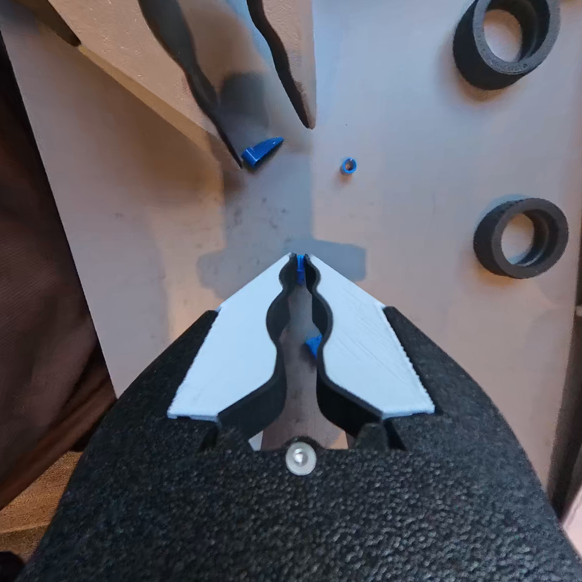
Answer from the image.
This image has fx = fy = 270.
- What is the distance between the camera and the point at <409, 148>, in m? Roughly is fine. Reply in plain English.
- The point at <409, 148> appears at a camera distance of 0.14 m.
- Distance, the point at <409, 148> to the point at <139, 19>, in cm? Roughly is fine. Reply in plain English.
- A straight line from the point at <409, 148> to the point at <139, 19> would be 12 cm long.
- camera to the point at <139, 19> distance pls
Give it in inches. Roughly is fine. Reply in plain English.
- Measured from the camera, the point at <139, 19> is 3 in away.
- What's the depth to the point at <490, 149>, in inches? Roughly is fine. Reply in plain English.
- From where the picture was taken, the point at <490, 149> is about 6 in away.
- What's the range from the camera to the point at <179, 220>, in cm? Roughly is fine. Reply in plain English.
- Measured from the camera, the point at <179, 220> is 15 cm away.
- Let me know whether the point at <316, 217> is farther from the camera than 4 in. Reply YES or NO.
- YES.
